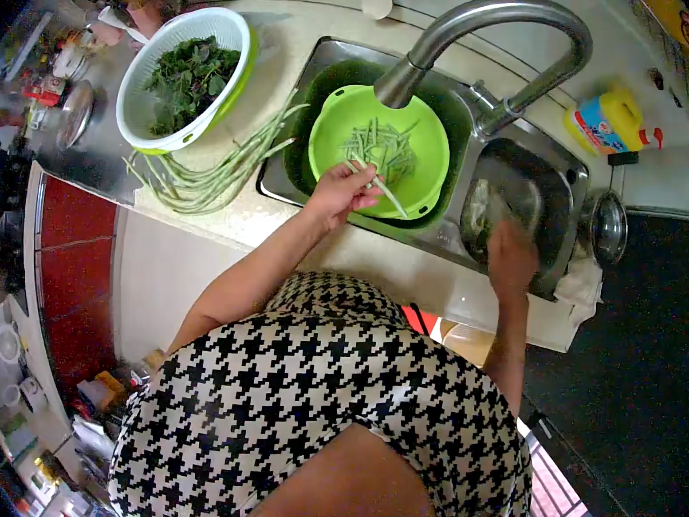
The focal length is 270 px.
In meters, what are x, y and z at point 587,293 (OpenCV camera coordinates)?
(0.622, 0.085, 0.483)

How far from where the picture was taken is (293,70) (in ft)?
1.480

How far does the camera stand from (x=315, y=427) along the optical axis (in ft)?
0.556

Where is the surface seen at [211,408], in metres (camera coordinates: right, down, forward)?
(-0.098, 0.108, 0.159)

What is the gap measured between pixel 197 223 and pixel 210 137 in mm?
183

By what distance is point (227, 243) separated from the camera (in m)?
0.521

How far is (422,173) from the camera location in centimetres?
65.4

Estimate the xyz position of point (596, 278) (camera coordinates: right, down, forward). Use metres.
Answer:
(0.645, 0.047, 0.469)

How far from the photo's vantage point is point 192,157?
48.1 centimetres

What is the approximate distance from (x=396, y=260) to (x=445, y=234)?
129 mm

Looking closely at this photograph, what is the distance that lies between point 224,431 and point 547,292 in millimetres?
692

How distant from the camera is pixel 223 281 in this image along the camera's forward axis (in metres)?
0.333

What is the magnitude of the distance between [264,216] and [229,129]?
20.5 centimetres

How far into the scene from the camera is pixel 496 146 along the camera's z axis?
1.746 feet

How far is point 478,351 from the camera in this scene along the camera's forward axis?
550 mm

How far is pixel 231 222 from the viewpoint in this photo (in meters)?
0.502
